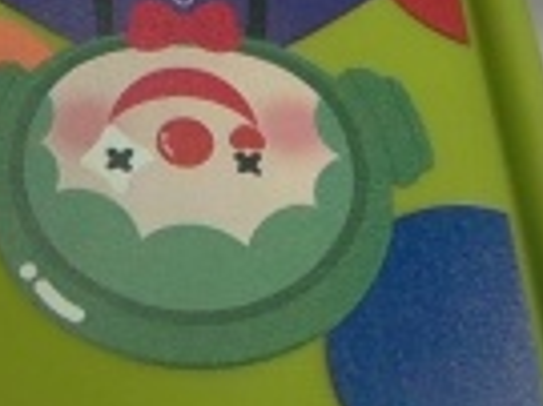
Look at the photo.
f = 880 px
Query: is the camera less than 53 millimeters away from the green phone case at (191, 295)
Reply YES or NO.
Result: NO
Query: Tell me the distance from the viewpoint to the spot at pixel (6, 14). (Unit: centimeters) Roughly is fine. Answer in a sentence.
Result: Along the camera's viewing axis, the spot at pixel (6, 14) is 8 centimeters out.
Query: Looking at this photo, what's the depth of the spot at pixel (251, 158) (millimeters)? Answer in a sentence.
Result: Seen from the camera, the spot at pixel (251, 158) lies at a depth of 79 millimeters.
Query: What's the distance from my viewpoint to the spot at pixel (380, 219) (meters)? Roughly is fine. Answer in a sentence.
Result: Relative to the camera, the spot at pixel (380, 219) sits at a depth of 0.08 meters.
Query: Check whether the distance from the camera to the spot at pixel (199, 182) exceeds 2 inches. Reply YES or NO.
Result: YES
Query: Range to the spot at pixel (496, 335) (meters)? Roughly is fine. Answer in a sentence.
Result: The depth of the spot at pixel (496, 335) is 0.08 meters.
